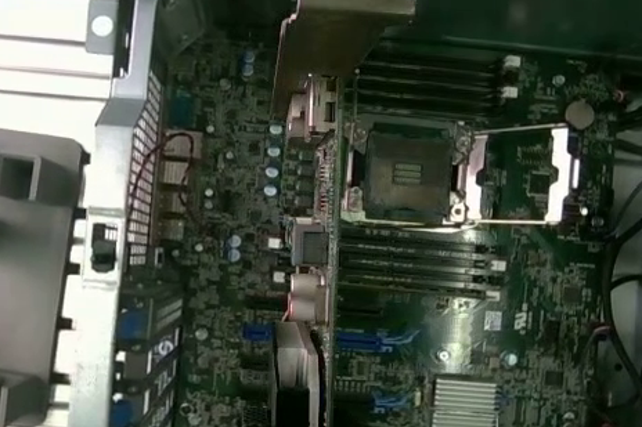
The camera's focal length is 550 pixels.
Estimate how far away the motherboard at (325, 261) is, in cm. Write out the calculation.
Physical size: about 29.2 cm
Endpoints: (170, 252), (598, 277)
Size in the image = sqrt((598 - 170)^2 + (277 - 252)^2) = 429 px
Depth = focal length * physical size / size in the image = 550 * 29.2 / 429 = 37.4 cm
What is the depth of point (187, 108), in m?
0.365
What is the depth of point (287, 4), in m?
0.336
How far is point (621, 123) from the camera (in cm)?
38.0
